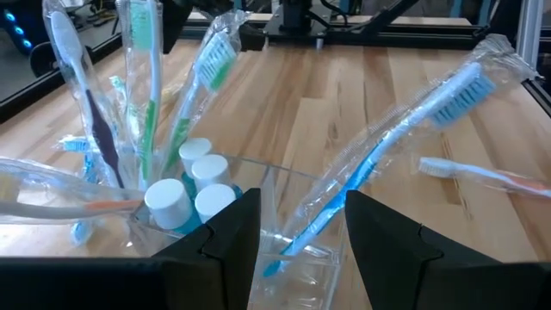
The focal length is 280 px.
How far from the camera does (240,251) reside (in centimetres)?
7.3

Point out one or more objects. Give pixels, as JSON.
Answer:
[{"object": "blue-headed brush", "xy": [378, 150]}]

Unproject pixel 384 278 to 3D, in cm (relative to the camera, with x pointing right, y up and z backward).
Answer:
(2.9, -3.2, -7.4)

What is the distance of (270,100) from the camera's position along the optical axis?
0.409 m

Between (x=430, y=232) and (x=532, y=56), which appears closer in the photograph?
(x=430, y=232)

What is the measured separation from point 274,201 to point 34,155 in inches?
12.11

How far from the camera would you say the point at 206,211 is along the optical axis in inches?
5.93

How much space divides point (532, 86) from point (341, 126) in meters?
0.301

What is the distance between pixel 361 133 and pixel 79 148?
1.120 ft

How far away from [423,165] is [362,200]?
9.10 inches

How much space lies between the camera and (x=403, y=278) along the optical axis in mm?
65

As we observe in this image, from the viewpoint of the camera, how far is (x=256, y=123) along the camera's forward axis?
0.369 metres

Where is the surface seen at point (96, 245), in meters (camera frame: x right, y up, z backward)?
(-0.159, -0.078, -0.244)

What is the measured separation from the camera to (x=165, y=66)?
0.507m

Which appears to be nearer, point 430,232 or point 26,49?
point 430,232

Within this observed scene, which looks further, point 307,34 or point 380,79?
point 307,34

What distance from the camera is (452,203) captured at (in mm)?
260

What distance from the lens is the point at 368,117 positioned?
14.44 inches
